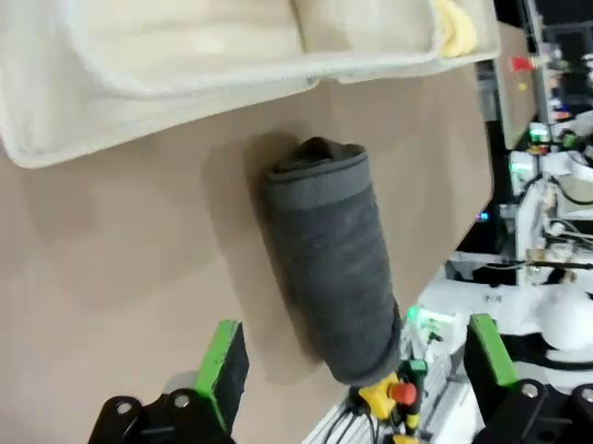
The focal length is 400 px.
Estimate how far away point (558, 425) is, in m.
0.086
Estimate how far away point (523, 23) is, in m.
3.596
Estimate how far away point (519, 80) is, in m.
1.942
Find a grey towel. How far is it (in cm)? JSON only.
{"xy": [330, 260], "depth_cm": 29.7}
